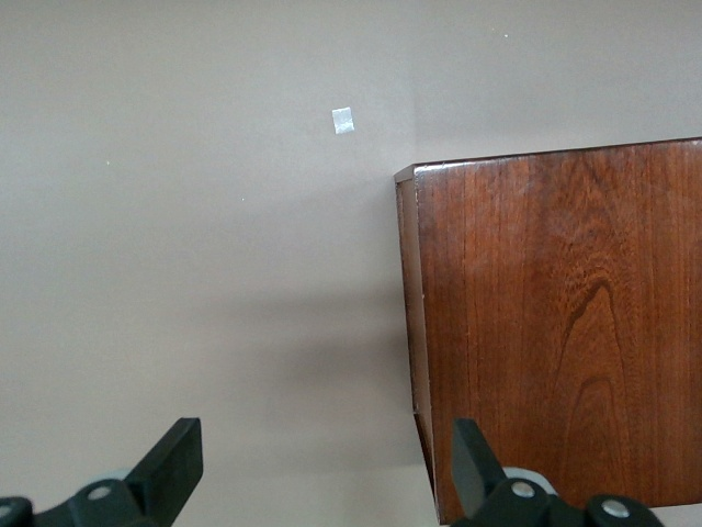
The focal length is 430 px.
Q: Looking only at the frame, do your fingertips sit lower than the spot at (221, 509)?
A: No.
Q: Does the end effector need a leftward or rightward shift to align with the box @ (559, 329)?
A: For the box @ (559, 329), it's right.
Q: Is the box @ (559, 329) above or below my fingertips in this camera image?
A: The box @ (559, 329) appears above the fingertips in the camera image.
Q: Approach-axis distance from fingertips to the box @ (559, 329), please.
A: About 21.0cm.
